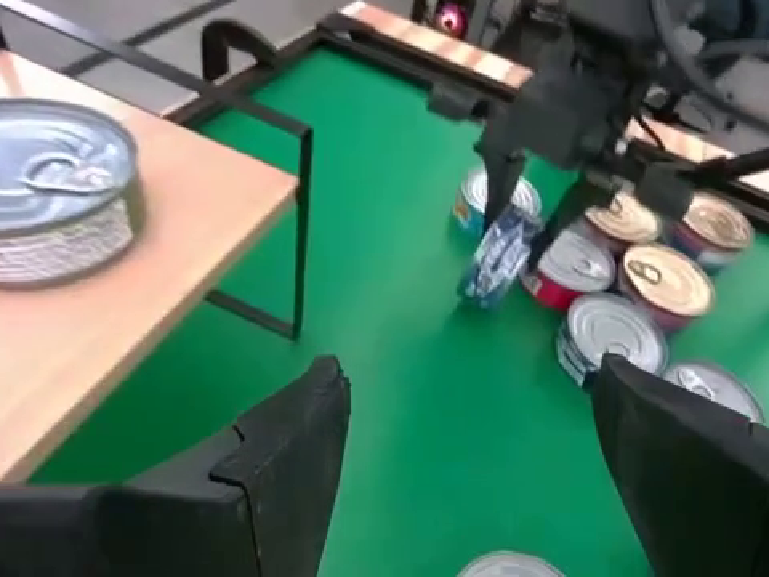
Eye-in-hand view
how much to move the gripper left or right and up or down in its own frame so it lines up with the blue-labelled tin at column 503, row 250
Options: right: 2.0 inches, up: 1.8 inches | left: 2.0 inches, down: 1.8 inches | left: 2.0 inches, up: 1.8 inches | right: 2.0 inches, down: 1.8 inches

right: 2.0 inches, down: 1.8 inches

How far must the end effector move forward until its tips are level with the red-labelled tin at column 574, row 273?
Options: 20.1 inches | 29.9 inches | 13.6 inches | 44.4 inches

13.6 inches

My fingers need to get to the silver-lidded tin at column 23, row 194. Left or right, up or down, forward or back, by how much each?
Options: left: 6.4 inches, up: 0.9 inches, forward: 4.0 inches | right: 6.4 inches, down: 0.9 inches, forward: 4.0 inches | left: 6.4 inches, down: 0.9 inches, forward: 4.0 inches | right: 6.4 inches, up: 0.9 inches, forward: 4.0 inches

left: 6.4 inches, up: 0.9 inches, forward: 4.0 inches

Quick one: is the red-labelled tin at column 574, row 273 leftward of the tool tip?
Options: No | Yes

No

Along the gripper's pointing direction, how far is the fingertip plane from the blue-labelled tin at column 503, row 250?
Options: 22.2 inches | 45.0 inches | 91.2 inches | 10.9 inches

10.9 inches

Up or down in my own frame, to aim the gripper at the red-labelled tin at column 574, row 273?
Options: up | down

down

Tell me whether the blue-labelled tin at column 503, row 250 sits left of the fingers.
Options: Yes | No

No

